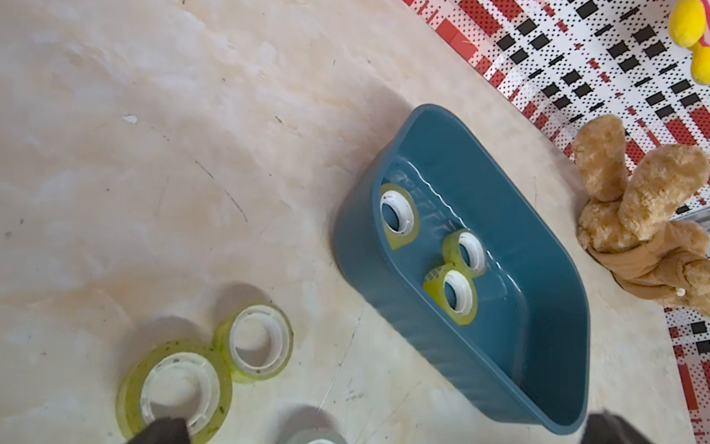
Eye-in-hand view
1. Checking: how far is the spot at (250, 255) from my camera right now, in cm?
27 cm
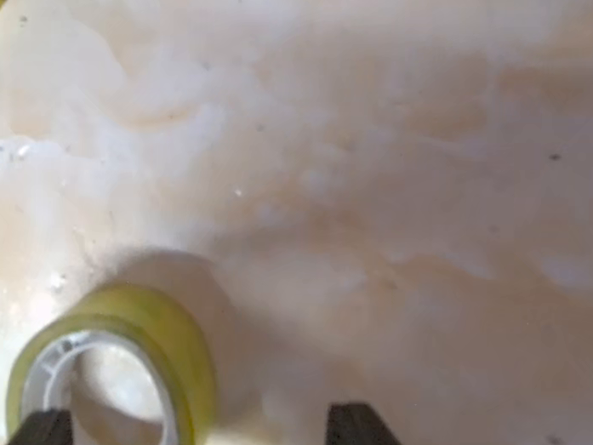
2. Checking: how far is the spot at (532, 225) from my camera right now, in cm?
12 cm
